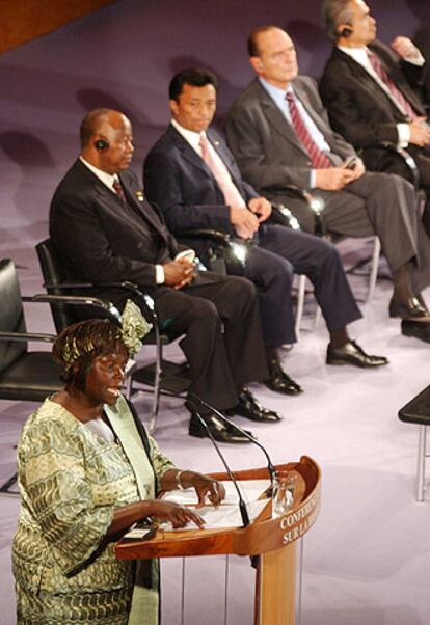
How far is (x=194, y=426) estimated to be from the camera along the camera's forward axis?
1108cm

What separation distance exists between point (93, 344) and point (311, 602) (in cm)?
214

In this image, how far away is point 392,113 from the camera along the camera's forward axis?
15289 millimetres

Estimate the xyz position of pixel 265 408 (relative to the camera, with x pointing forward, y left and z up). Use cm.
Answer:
(1159, -21, -39)

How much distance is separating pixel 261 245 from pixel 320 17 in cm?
844

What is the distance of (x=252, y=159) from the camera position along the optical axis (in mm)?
13562

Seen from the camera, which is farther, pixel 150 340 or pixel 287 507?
pixel 150 340

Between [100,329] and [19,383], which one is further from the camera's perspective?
[19,383]

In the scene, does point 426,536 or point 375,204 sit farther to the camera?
point 375,204

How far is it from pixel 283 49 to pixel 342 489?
4.11 meters

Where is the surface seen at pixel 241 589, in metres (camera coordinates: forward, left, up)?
(8.61, -0.08, -0.84)

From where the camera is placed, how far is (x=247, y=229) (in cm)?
1253

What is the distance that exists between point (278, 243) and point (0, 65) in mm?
6951

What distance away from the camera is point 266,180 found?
13547 millimetres

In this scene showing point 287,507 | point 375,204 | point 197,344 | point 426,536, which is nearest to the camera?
point 287,507

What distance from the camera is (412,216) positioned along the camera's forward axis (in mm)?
14250

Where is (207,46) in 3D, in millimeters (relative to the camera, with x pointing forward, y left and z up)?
(20781, 57, 1950)

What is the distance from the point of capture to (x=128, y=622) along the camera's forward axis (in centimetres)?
664

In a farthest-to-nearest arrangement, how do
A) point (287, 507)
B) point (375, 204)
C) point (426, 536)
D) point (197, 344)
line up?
point (375, 204), point (197, 344), point (426, 536), point (287, 507)

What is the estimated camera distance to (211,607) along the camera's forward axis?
27.5ft

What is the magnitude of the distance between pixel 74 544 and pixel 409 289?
305 inches

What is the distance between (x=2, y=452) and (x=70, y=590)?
4199 mm

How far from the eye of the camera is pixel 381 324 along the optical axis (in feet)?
45.9
